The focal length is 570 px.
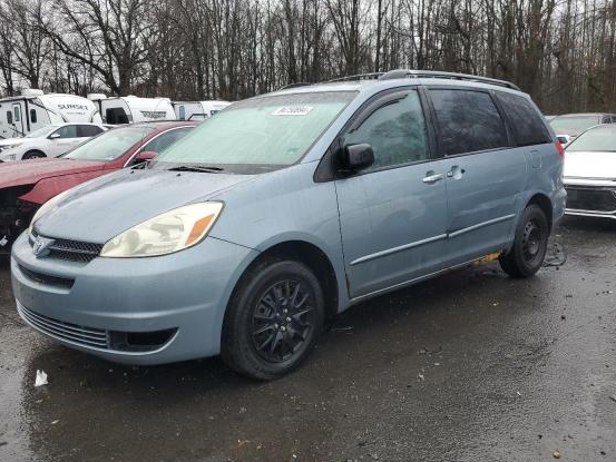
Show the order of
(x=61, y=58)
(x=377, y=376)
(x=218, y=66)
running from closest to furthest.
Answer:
(x=377, y=376) < (x=218, y=66) < (x=61, y=58)

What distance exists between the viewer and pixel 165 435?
290 centimetres

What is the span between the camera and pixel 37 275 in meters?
3.30

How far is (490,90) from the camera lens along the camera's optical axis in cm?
524

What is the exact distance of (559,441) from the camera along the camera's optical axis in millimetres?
2833

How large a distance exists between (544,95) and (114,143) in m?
30.5

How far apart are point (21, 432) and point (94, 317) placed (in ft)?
2.33

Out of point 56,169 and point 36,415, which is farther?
point 56,169

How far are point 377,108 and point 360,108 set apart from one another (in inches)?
7.5

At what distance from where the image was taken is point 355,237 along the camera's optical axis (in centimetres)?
372

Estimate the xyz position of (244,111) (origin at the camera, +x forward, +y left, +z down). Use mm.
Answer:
(4575, 510, -956)

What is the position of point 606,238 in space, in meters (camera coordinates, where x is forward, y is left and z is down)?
(7.85, -4.10, 0.11)

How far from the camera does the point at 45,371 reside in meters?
3.65

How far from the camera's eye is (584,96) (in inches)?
1327

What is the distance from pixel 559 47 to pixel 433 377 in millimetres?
33685

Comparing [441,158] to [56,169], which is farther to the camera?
[56,169]

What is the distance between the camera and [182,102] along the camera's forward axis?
27791mm

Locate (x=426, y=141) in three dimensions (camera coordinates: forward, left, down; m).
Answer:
(4.36, -0.90, -0.68)

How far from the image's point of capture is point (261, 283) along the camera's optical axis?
10.7 ft

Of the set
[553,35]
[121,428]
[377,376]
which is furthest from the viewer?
[553,35]

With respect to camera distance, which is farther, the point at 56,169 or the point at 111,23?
the point at 111,23

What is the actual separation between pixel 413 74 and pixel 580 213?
5.02m

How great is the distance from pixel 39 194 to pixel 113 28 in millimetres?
42218
